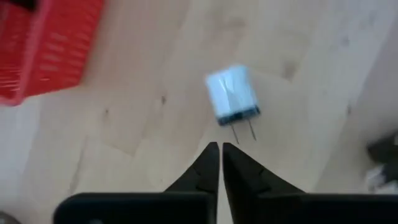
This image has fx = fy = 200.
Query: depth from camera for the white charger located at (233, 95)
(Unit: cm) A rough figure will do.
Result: Roughly 13 centimetres.
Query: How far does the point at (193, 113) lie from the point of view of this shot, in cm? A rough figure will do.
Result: Roughly 16 centimetres.
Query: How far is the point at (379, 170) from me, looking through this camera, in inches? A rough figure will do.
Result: Roughly 6 inches.
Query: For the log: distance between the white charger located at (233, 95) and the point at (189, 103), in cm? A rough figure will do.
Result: Roughly 4 centimetres.
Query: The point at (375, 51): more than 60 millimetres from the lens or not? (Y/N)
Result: Y.
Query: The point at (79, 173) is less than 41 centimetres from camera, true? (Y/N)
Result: Y.
